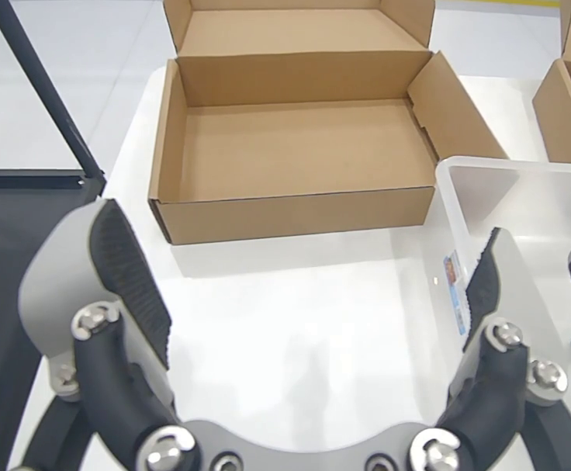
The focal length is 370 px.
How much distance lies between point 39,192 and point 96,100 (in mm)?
922

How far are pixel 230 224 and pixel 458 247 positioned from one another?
185 millimetres

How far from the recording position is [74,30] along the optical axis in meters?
1.626

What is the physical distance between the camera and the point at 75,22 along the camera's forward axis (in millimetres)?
1660

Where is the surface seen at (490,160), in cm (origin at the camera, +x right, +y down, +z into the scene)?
(16.6, -6.1, 29.4)

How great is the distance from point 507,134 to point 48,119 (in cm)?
144.2

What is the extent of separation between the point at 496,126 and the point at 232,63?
341 millimetres

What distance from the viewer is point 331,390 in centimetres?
28.6

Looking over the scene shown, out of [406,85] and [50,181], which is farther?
[50,181]

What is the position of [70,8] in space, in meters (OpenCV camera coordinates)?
(-1.071, -1.124, 1.732)

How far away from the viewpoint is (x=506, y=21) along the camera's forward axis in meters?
1.742

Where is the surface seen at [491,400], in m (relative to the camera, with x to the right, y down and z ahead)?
(0.040, 0.032, 0.073)

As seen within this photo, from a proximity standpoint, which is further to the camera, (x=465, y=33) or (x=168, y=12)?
(x=465, y=33)

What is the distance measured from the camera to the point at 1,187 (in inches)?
24.44

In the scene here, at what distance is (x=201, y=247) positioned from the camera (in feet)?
1.142

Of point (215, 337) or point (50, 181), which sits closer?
point (215, 337)

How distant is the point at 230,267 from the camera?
0.338m

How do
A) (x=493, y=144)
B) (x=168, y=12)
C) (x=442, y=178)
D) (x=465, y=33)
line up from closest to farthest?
(x=442, y=178) < (x=493, y=144) < (x=168, y=12) < (x=465, y=33)

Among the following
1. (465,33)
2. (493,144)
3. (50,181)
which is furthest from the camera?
(465,33)

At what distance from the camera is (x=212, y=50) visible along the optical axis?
1.395ft

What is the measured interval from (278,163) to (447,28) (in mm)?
1732

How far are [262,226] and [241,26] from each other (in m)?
0.325

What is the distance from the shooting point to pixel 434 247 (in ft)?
1.031
